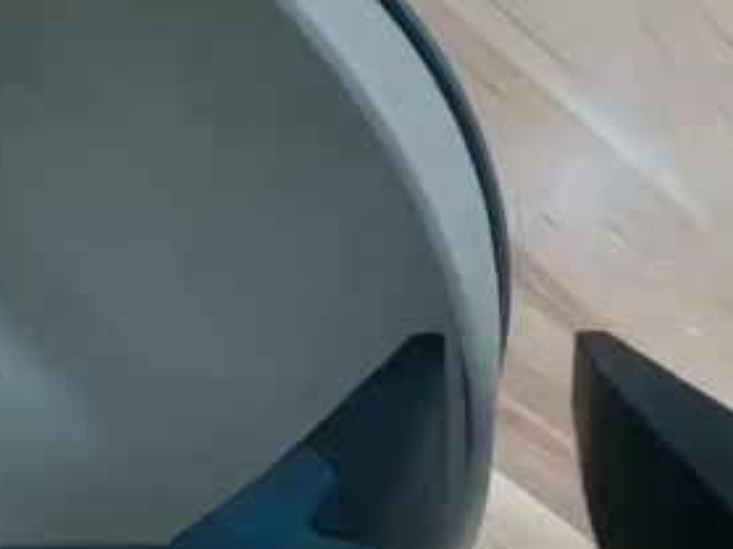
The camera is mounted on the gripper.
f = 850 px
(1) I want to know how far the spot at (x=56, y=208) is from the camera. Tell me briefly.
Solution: Approximately 17.7 cm.
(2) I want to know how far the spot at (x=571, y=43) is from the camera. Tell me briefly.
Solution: Approximately 19.8 cm.
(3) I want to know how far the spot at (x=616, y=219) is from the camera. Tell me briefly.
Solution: Approximately 21.3 cm.
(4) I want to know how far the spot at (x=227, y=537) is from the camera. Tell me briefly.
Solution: Approximately 6.2 cm.
